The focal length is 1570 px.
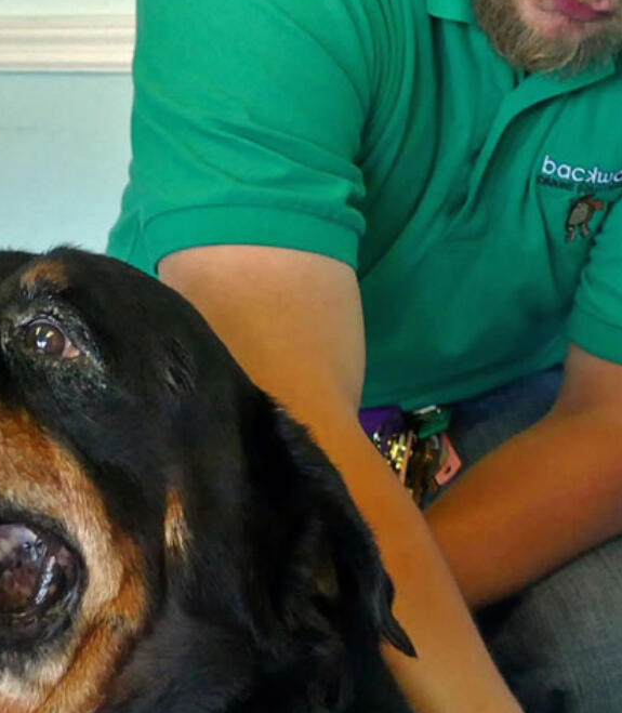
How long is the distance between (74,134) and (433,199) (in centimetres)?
114

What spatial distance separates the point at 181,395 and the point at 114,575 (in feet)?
0.48

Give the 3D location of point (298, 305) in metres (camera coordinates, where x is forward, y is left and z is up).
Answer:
(1.42, 0.01, 0.05)

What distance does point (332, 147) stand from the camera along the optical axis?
1.51m

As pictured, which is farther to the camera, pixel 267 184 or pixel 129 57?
pixel 129 57

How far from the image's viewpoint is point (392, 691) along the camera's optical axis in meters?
1.27

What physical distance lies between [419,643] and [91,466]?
1.11 ft

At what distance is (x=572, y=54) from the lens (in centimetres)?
159

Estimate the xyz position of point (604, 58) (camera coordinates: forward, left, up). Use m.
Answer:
(1.62, -0.30, 0.30)

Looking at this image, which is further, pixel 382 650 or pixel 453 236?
pixel 453 236

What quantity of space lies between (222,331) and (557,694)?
21.7 inches

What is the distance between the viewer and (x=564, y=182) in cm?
170

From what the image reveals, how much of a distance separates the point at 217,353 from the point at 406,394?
2.00 feet

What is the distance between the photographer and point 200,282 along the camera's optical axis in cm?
145

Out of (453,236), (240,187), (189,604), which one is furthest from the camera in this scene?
(453,236)

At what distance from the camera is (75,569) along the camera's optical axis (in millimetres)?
1187

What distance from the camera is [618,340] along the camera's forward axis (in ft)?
5.63

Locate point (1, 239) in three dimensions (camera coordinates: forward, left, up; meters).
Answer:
(2.78, 0.55, 0.21)

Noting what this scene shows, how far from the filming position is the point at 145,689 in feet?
3.89

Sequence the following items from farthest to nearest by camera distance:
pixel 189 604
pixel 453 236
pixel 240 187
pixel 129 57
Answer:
pixel 129 57 → pixel 453 236 → pixel 240 187 → pixel 189 604

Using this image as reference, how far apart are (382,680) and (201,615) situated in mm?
167

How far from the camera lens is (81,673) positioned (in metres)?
1.19
